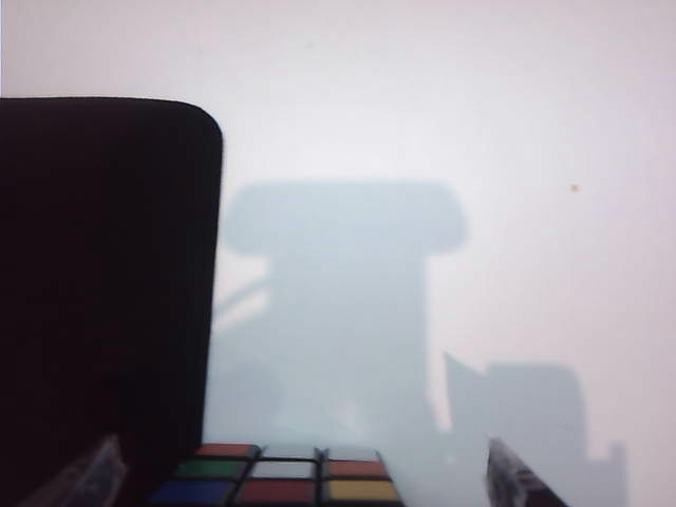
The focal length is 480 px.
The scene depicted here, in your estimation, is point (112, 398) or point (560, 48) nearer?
point (112, 398)

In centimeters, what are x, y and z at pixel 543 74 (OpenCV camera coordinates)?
(7.8, -7.0, 18.9)

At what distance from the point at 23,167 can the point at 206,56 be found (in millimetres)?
78

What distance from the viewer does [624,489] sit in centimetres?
16.0

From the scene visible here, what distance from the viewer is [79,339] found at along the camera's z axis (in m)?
0.164

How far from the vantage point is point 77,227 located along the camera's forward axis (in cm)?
17.1

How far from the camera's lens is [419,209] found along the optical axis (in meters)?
0.178

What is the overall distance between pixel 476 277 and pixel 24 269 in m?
0.159

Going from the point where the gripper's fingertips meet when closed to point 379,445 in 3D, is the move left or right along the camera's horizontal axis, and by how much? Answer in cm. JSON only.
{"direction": "right", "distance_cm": 2.1}

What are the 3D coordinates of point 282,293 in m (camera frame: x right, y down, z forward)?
(-0.022, 0.015, 0.171)

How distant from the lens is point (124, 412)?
0.160 m

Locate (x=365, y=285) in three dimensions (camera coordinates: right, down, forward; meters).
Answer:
(0.008, 0.012, 0.172)

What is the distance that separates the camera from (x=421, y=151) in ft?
0.597

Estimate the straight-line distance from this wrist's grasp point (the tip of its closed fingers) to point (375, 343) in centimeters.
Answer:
7.5

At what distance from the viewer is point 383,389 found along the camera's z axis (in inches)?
6.50

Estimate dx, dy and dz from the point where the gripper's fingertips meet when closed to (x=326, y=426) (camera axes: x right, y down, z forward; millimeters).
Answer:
(3, 22, 67)

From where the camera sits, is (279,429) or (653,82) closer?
(279,429)

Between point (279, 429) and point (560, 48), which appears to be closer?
point (279, 429)

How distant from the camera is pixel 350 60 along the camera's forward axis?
0.189m

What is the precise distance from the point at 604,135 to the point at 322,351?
13.4 centimetres

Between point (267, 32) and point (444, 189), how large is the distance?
93 millimetres

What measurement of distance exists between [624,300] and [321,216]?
0.113m

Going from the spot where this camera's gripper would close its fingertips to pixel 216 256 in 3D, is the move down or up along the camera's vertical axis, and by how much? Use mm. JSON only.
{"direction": "up", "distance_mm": 36}

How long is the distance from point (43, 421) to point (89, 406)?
1.5cm

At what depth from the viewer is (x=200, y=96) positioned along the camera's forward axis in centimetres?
18.4
